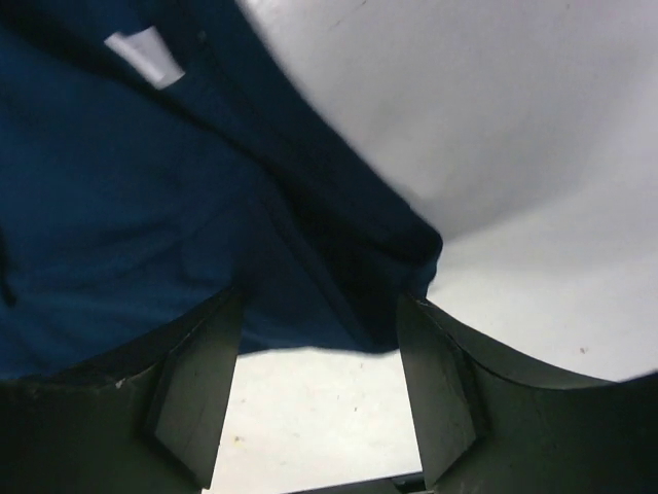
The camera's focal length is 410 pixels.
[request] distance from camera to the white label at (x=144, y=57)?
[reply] 4.2 in
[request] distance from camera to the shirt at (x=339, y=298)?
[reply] 6.0 in
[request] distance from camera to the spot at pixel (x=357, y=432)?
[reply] 10.4 in
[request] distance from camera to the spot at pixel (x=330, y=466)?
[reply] 12.1 in
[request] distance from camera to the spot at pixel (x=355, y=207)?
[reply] 5.5 in
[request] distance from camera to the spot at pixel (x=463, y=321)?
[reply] 7.1 in
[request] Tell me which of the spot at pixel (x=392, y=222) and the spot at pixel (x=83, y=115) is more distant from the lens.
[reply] The spot at pixel (x=392, y=222)
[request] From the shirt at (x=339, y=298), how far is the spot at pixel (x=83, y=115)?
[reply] 4.0 in
